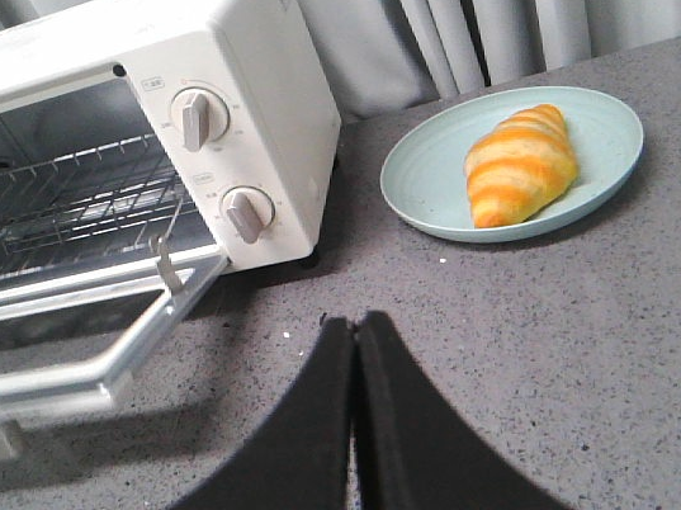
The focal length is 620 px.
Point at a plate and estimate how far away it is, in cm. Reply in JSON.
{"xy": [421, 176], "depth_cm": 53.4}
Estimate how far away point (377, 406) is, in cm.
8.1
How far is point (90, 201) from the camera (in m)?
0.606
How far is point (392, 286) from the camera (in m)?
0.445
